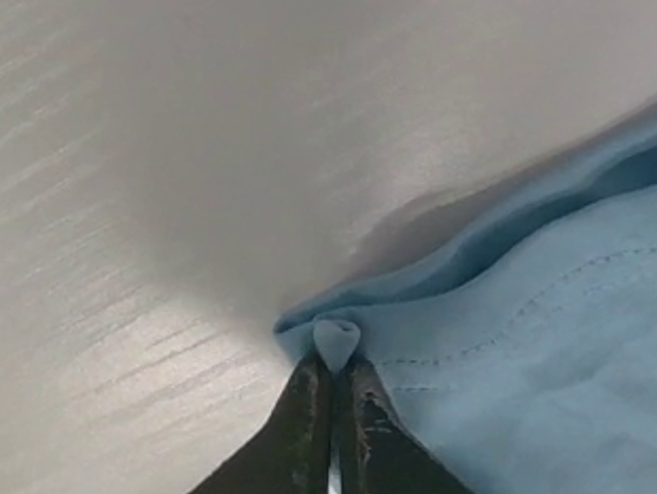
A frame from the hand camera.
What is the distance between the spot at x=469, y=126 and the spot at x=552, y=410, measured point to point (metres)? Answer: 0.068
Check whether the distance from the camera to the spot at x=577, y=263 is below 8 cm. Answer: nope
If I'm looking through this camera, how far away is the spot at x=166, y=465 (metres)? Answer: 0.156
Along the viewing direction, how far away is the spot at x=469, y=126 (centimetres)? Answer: 12.9
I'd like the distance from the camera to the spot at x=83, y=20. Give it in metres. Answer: 0.118
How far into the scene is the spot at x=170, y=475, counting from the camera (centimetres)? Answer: 15.7
